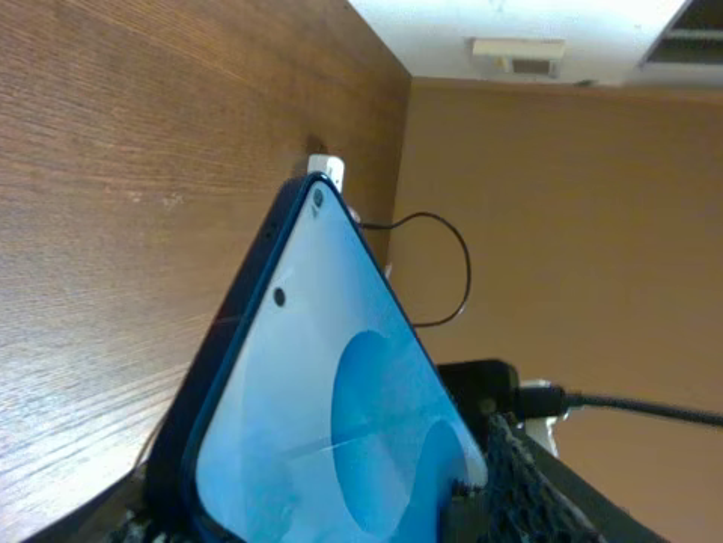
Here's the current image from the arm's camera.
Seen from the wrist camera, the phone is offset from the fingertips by 0.9 centimetres to the left.
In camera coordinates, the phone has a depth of 9.3 centimetres.
